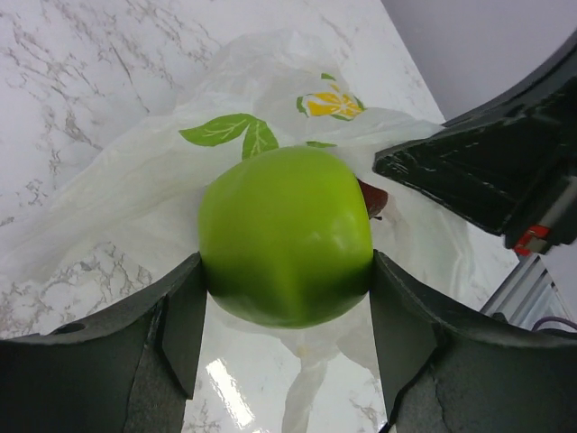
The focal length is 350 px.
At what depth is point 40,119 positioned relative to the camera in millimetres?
315

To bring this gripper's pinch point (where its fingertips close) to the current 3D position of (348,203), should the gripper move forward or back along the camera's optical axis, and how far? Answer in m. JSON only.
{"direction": "back", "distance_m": 0.018}

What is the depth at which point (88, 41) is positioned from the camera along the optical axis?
35.9cm

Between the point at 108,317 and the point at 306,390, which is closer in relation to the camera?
the point at 108,317

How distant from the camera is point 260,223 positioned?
4.90 inches

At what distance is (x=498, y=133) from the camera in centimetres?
17.1

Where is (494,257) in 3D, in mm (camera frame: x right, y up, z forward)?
(354, -70, 618)

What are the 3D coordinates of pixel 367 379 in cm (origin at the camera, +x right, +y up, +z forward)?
(8.7, -19.0, 41.3)

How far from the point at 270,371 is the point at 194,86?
0.33m

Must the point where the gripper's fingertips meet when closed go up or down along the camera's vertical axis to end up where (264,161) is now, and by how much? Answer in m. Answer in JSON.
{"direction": "up", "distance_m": 0.040}

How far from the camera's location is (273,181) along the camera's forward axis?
12.9 centimetres

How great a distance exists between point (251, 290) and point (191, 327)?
24 millimetres

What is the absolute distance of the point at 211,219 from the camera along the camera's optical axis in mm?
134

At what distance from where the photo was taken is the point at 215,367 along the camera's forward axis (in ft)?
1.09

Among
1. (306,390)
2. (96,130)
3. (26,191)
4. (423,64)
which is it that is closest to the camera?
(26,191)

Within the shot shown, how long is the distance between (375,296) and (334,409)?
0.962 feet

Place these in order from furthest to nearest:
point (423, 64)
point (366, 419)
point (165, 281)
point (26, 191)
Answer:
point (423, 64)
point (366, 419)
point (26, 191)
point (165, 281)

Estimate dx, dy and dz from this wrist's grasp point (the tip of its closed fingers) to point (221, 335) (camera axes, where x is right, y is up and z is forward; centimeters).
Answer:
(-6.9, -9.6, 19.4)

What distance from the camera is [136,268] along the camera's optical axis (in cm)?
32.2

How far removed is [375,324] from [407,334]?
0.04m

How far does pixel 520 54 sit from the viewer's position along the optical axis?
59.0cm

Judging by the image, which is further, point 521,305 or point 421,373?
point 521,305

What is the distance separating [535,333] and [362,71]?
0.56 metres

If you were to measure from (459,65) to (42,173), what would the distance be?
2.269ft

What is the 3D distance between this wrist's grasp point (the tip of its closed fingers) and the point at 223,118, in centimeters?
10.2

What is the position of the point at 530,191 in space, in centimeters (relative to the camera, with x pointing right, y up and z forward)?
(11.6, 1.3, 17.1)

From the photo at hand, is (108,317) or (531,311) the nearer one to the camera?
(108,317)
